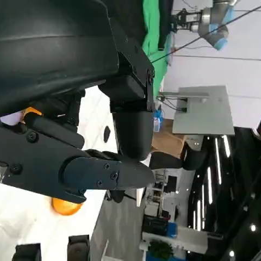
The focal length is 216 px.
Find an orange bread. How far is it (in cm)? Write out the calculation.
Pixel: (66, 207)
Opposite edges: (51, 205), (78, 210)
Apparent size = √((78 - 51)² + (210 - 205)²) = 27 px
Actual size ≈ 5.4 cm
Depth = focal length × actual size / apparent size = 216 × 5.4 / 27 = 43.2 cm
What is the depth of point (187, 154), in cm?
196.5
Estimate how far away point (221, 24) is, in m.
1.067
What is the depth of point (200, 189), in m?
5.619
